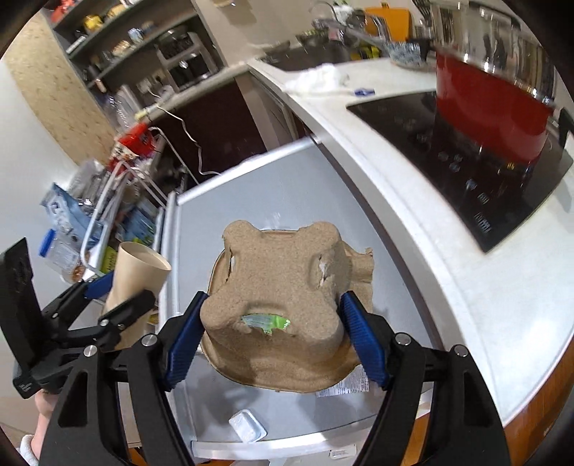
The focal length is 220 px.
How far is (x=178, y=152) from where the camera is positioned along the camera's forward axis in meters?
1.221

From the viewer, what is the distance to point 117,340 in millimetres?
115

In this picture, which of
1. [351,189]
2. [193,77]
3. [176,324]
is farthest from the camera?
[193,77]

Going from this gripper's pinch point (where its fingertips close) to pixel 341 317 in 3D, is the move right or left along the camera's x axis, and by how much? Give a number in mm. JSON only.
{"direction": "right", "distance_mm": 32}

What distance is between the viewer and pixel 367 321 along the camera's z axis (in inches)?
3.27

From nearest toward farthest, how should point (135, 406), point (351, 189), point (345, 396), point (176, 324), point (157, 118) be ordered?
point (135, 406) → point (176, 324) → point (345, 396) → point (351, 189) → point (157, 118)

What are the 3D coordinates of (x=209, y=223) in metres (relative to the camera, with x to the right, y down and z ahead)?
(-0.134, -0.037, 0.431)

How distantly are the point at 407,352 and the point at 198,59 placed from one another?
1306mm

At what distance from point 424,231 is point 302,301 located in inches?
5.50

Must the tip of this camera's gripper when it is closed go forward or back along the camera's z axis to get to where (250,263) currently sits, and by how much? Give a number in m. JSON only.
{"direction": "back", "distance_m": 0.027}

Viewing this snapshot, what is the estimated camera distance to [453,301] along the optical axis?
0.400ft

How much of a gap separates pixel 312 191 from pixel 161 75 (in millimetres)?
1409

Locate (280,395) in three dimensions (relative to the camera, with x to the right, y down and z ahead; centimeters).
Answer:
(0.5, 19.2, 22.7)

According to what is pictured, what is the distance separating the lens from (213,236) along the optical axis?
40.6cm

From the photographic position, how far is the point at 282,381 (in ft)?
0.326

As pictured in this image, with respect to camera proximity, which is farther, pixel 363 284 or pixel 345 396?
pixel 345 396

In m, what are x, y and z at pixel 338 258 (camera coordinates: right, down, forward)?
(0.032, 0.009, 0.110)

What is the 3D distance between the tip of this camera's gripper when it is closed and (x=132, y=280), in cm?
11.8

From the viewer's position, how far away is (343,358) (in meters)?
0.098

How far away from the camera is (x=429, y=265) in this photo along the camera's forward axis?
0.143 m

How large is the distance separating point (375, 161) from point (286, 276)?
0.193 meters

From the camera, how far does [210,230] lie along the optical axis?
1.374 feet

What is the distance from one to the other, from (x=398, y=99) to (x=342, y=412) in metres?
0.467

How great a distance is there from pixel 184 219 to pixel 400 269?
43.4cm

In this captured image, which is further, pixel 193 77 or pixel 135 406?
pixel 193 77

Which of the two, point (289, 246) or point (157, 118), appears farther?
point (157, 118)

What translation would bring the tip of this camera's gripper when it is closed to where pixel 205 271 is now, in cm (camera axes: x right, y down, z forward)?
(-12.3, 1.6, 23.9)
